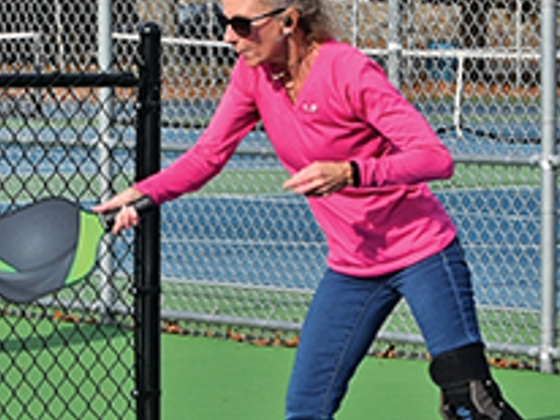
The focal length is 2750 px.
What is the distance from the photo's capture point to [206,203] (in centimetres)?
2443

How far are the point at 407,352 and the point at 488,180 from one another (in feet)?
45.9

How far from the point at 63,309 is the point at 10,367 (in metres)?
1.24

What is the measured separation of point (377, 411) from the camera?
39.1 feet

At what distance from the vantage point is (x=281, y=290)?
15.5 meters

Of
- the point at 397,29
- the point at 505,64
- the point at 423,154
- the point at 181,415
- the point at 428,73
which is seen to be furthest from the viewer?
the point at 505,64

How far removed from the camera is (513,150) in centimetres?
3095

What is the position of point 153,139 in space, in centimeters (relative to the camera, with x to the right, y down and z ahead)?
(-45, -25, 984)

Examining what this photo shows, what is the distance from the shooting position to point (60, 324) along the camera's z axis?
49.9 feet

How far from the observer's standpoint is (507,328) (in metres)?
14.8

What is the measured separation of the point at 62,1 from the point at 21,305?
11.8 metres

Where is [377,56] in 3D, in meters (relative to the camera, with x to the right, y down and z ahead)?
(0.91, -1.44, 25.73)

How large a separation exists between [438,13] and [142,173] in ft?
30.2

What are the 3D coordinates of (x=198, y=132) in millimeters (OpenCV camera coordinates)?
(-892, -855, 30216)

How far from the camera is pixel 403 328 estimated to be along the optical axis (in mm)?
14822

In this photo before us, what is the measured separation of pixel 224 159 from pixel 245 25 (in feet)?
2.64

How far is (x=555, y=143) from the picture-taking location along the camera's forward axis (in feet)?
42.6

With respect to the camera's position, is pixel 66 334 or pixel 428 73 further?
pixel 428 73

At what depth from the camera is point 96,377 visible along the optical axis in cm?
1308

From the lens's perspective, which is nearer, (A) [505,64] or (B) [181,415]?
(B) [181,415]

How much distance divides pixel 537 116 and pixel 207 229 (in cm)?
1176

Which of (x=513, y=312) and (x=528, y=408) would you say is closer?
(x=528, y=408)

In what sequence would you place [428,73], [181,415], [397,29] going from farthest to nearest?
[428,73], [397,29], [181,415]
